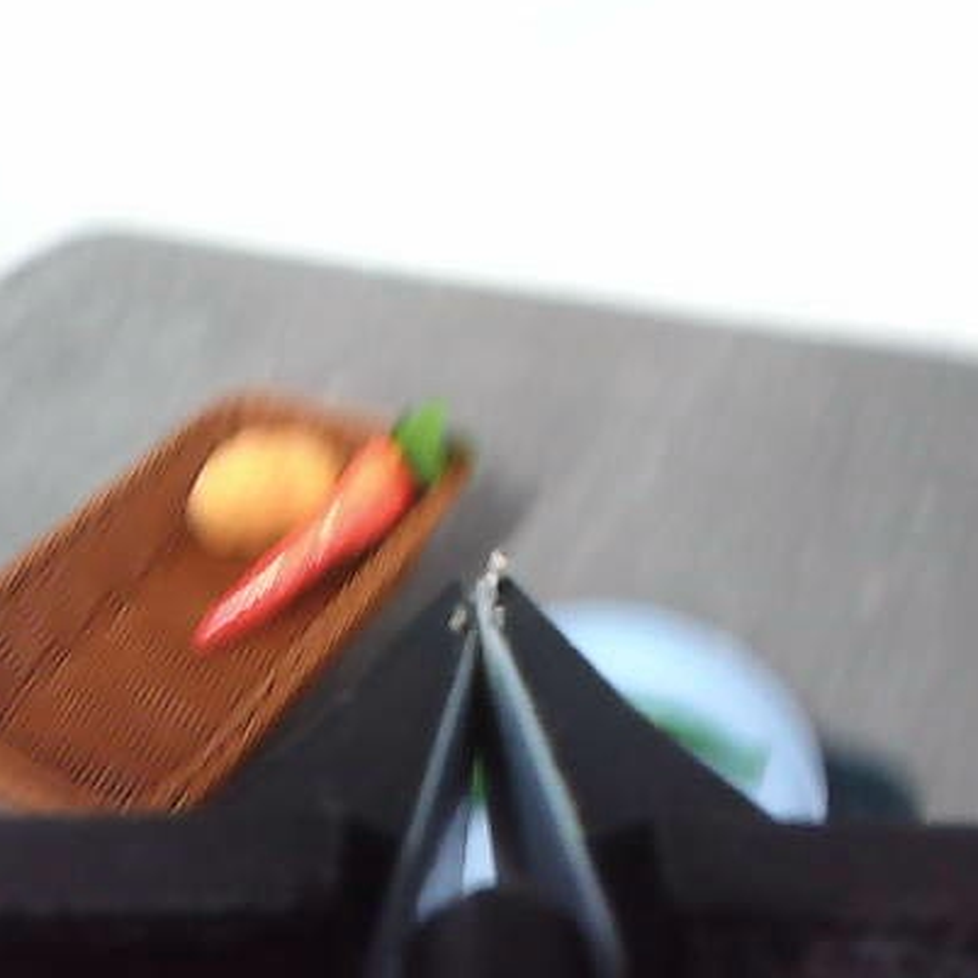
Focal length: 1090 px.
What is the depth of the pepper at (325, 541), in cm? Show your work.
True size ≈ 16.5 cm
Edge pixels: (238, 635), (444, 415)
Size in the image = √((444 − 238)² + (635 − 415)²) = 301 px
Depth = focal length × true size / size in the image = 1090 × 16.5 / 301 = 59.8 cm
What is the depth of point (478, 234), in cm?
94.4
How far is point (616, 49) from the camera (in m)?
0.801
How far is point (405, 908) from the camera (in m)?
0.081
